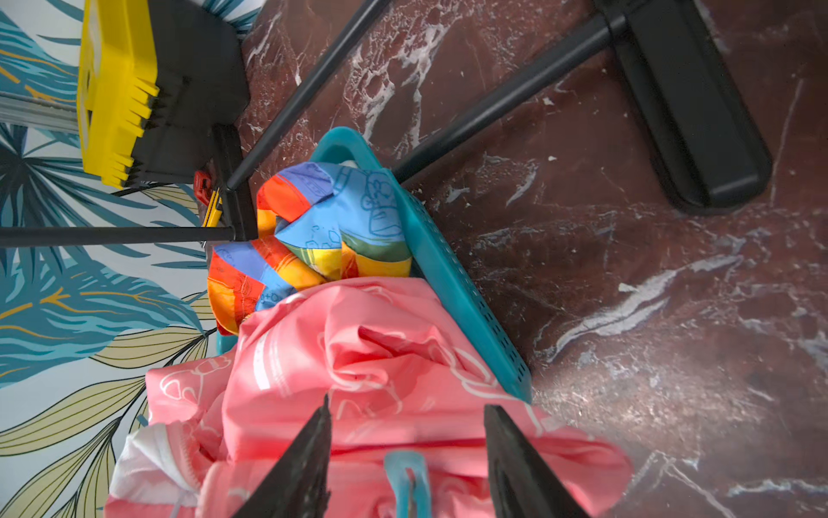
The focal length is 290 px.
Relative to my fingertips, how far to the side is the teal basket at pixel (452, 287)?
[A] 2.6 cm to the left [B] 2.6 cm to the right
[B] 2.6 cm to the right
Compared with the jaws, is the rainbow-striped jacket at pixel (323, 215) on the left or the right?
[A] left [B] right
[A] left
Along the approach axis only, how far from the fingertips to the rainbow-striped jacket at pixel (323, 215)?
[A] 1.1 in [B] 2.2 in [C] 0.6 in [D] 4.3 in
[D] 4.3 in
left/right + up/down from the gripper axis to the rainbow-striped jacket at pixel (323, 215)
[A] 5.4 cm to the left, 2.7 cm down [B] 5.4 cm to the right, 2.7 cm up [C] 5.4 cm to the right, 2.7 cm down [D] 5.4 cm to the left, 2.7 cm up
[D] 5.4 cm to the left, 2.7 cm up
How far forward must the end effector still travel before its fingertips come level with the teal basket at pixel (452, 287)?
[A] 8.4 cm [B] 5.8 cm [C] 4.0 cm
[A] 8.4 cm
